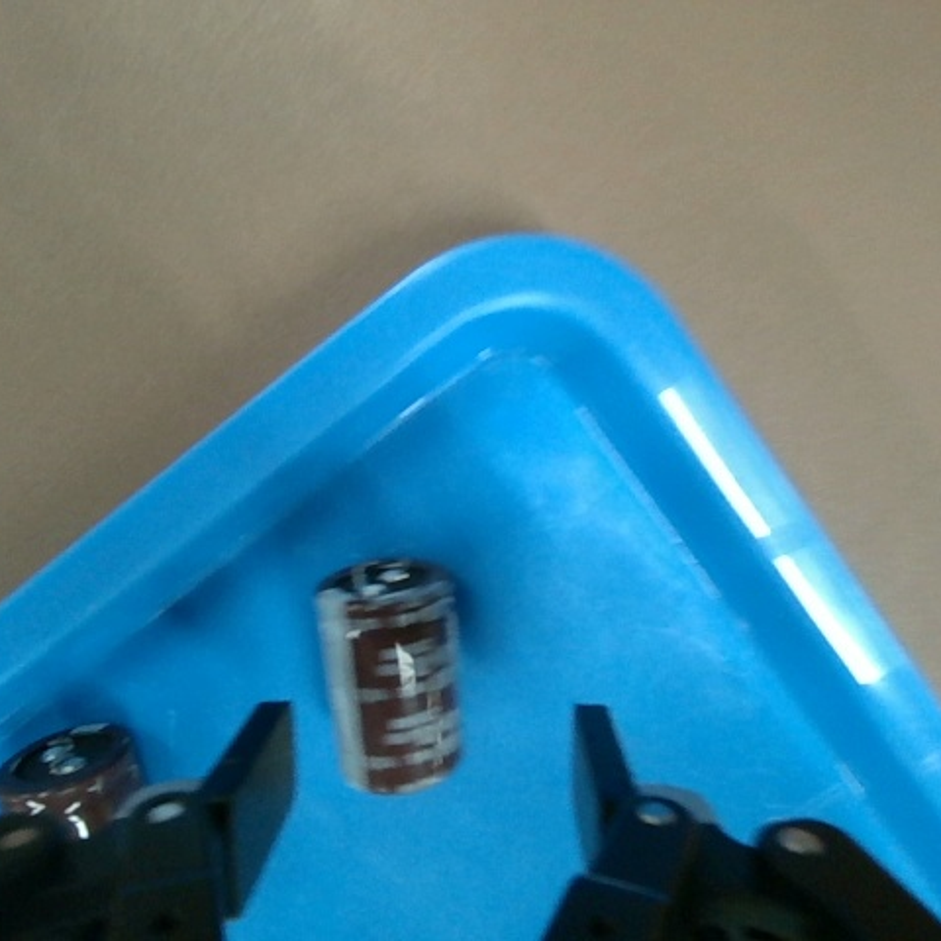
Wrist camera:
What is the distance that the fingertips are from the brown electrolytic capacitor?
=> 2.1 cm
